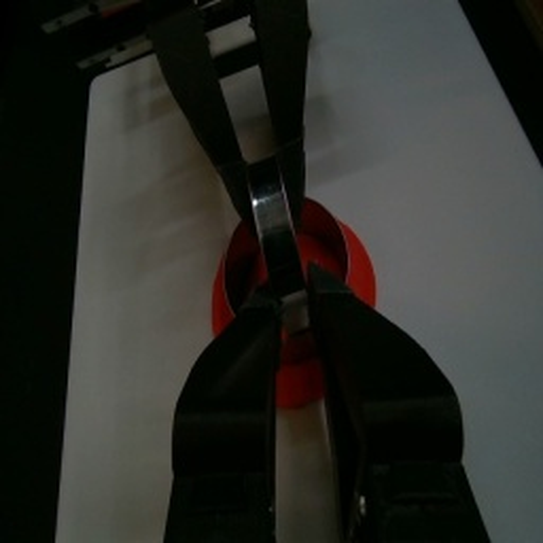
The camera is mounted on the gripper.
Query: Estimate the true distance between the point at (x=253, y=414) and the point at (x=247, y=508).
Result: roughly 14 mm
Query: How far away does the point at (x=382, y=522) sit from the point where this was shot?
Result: roughly 63 mm
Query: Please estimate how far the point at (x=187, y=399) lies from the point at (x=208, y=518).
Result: roughly 19 mm
